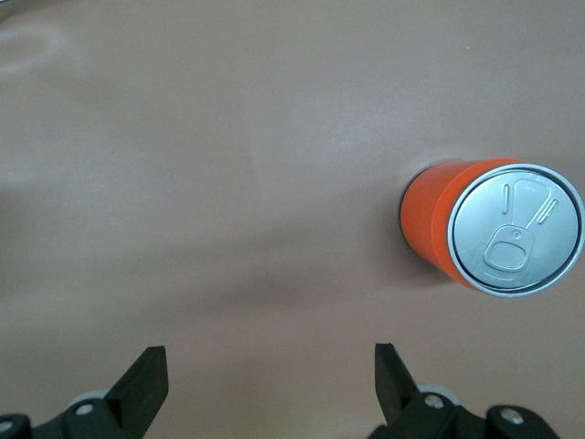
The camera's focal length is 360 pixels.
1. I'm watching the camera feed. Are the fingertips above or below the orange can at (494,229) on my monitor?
below
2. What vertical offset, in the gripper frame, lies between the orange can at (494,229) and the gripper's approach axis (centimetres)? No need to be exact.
up: 2
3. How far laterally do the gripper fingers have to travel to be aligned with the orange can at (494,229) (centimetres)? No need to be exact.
right: 26
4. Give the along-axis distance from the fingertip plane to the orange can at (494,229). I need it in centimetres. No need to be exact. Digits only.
26
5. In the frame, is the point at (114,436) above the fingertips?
no
